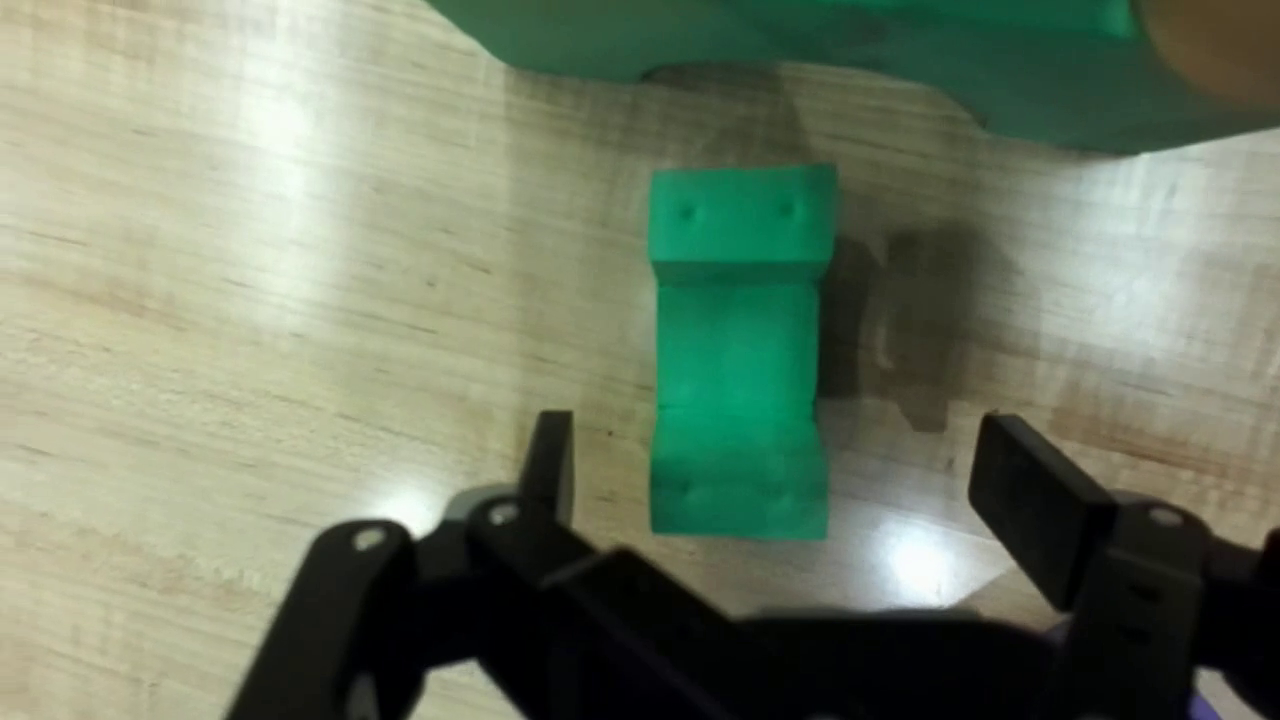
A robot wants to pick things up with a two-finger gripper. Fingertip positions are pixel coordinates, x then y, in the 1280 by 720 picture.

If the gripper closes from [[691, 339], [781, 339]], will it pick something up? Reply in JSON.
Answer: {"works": false, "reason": "too_narrow"}

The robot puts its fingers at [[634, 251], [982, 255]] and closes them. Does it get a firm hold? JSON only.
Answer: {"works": false, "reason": "blocked"}

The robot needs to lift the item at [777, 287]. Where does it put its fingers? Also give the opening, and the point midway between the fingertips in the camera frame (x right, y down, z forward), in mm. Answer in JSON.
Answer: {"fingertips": [[616, 338], [860, 341]], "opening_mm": 58, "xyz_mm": [23, -5, 177]}

